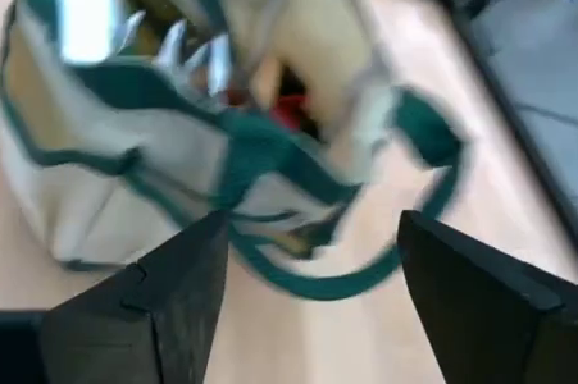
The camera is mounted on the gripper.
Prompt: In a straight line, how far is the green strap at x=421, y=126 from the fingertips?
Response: 9.5 centimeters.

